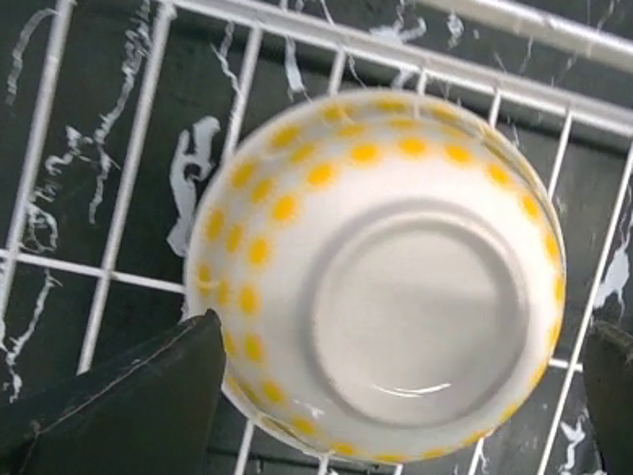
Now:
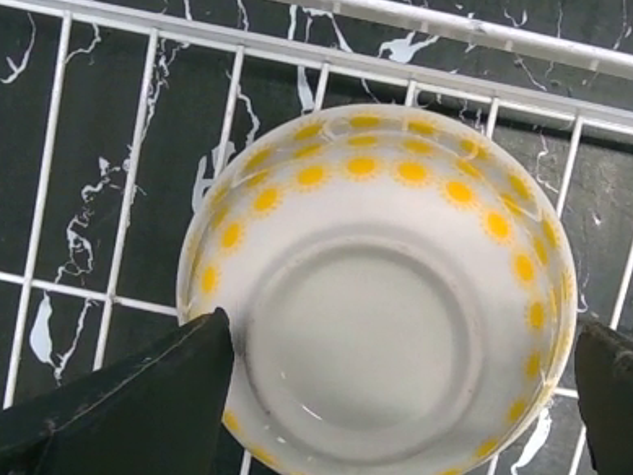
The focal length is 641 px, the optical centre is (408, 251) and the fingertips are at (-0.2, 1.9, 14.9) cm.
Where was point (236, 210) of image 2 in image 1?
[283, 183]
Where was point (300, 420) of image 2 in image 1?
[355, 390]
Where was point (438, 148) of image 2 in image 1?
[467, 133]
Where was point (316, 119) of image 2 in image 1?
[339, 100]
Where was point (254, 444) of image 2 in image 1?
[292, 417]
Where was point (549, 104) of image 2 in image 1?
[537, 96]
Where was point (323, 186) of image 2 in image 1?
[379, 163]
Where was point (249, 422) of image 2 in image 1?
[300, 394]
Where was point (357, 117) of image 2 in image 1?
[381, 101]
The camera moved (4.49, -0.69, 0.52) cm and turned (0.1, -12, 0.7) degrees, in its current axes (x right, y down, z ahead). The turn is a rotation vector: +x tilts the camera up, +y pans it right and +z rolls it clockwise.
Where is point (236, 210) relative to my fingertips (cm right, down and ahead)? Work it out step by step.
In image 1: (283, 183)
Lens distortion: small
With the camera's turn undone = (283, 183) rotated by (-0.1, 12, -0.7) degrees = (418, 186)
Shift in x = 418 - 236 = 182 px
Pixels from centre = 418 - 408 = 10 px
Depth = (focal length × move right - pixels from centre × move ahead) / shift = (641 × 4.49 - 10 × 0.52) / 182 = (2878.09 - 5.2) / 182 = 2872.89 / 182 = 15.8 cm
Right of the camera = (x - centre x) × depth / focal length = (236 - 408) × 15.8 / 641 = -4.2 cm
Down from the camera = (y - centre y) × depth / focal length = (210 - 251) × 15.8 / 641 = -1.0 cm
From the fingertips = (right, down, depth) - fingertips = (-4.2, -1.0, 15.8) - (-0.2, 1.9, 14.9) = (-4.0, -2.9, 0.9) cm
Between the fingers? no
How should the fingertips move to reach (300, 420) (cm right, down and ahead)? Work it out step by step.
In image 1: (355, 390)
Lens distortion: small
With the camera's turn undone = (355, 390) rotated by (-0.1, 12, -0.7) degrees = (492, 392)
Shift in x = 492 - 300 = 192 px
Pixels from centre = 492 - 408 = 84 px
Depth = (focal length × move right - pixels from centre × move ahead) / shift = (641 × 4.49 - 84 × 0.52) / 192 = (2878.09 - 43.68) / 192 = 2834.41 / 192 = 14.8 cm
Right of the camera = (x - centre x) × depth / focal length = (300 - 408) × 14.8 / 641 = -2.5 cm
Down from the camera = (y - centre y) × depth / focal length = (420 - 251) × 14.8 / 641 = 3.9 cm
From the fingertips = (right, down, depth) - fingertips = (-2.5, 3.9, 14.8) - (-0.2, 1.9, 14.9) = (-2.3, 2.0, -0.1) cm
Between the fingers? maybe
